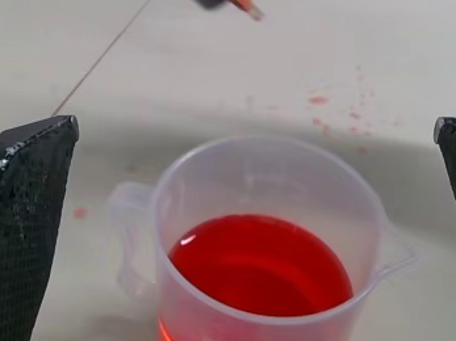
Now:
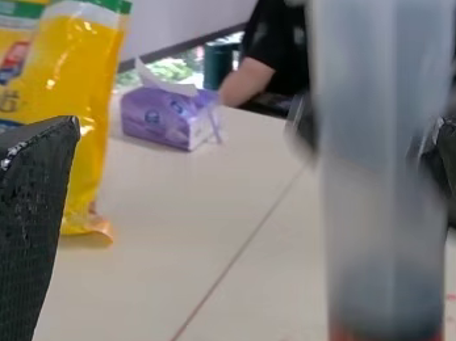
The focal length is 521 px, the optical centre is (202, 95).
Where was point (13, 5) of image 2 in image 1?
out of view
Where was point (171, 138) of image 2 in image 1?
out of view
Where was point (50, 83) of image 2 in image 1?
out of view
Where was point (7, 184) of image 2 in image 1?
on the gripper
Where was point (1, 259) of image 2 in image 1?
on the gripper
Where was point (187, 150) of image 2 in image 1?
out of view
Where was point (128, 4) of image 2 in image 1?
out of view
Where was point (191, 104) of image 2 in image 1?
out of view
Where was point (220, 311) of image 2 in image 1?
hidden
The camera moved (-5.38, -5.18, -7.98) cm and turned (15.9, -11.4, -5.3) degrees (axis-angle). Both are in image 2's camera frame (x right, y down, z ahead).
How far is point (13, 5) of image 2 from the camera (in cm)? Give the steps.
Match in image 1: out of view, so can't triangulate
Depth by eye ≈ 58.4 cm
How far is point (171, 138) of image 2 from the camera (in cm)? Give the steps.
Match in image 1: out of view, so can't triangulate
Depth by eye ≈ 69.0 cm
